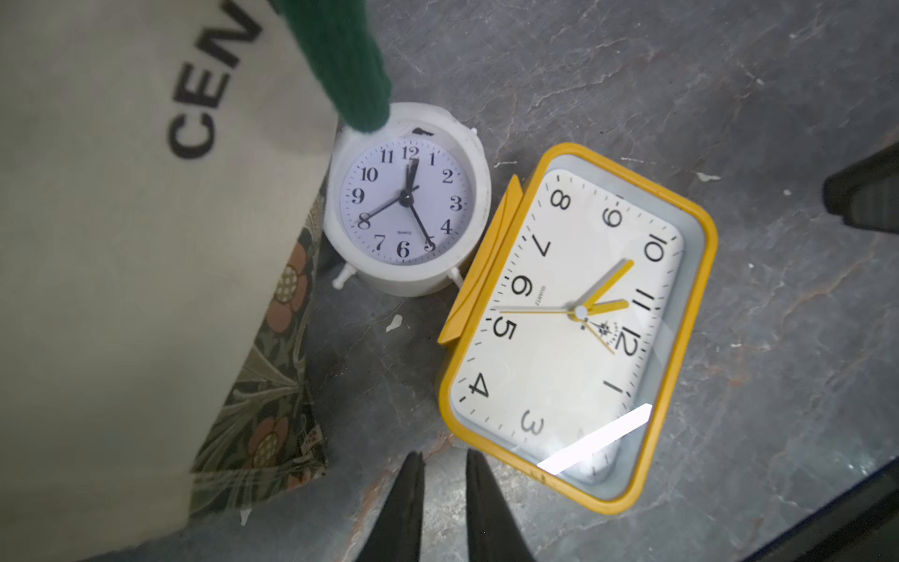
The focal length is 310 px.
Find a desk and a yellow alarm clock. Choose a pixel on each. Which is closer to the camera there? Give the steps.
Desk: at (729, 122), depth ≈ 21.5 cm
Yellow alarm clock: at (574, 330), depth ≈ 15.8 cm
Compare the depths: 15.8 < 21.5
Closer: yellow alarm clock
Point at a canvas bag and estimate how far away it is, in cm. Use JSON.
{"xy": [122, 244], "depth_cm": 6.2}
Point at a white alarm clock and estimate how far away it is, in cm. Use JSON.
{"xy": [406, 199], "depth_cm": 16.0}
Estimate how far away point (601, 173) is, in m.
0.164
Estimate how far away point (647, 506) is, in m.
0.173
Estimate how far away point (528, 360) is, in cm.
15.4
